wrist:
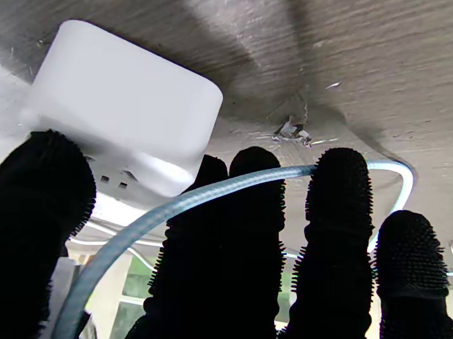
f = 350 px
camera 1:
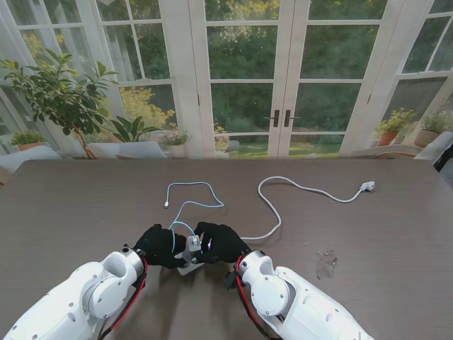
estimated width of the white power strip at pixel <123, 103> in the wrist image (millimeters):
44
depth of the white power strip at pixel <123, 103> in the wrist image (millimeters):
88
